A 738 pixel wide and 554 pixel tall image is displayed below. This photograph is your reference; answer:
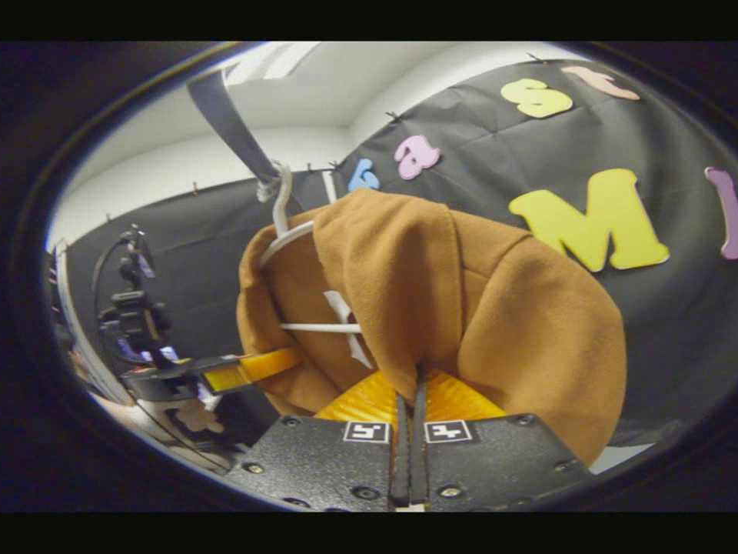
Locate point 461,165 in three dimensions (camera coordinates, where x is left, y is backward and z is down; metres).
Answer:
(-0.257, -0.580, -0.390)

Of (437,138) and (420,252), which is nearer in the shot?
(420,252)

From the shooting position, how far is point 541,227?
45.2cm

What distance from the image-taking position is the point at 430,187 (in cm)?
71.0

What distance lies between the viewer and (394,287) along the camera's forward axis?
0.330 feet

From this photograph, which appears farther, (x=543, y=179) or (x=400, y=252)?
(x=543, y=179)

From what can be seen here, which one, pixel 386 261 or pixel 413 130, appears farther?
pixel 413 130

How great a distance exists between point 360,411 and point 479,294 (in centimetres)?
8.2

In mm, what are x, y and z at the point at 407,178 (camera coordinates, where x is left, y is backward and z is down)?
(-126, -775, -412)

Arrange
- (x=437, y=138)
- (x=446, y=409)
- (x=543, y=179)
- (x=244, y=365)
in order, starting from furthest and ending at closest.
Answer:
(x=437, y=138), (x=543, y=179), (x=244, y=365), (x=446, y=409)

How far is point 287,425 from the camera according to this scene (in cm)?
6.5

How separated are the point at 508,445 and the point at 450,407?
3.9cm

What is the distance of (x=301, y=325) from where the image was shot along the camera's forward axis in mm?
206

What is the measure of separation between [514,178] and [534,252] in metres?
0.55

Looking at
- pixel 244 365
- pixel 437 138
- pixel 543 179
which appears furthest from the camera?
pixel 437 138

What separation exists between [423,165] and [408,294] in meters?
0.76

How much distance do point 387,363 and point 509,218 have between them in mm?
609

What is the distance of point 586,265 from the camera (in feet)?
1.20

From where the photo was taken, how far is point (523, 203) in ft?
1.53

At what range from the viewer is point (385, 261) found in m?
0.10

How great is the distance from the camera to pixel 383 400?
0.09 meters

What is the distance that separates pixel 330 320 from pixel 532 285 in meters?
0.16

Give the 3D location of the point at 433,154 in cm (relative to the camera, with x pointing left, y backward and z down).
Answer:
(-19.0, -64.0, -46.7)
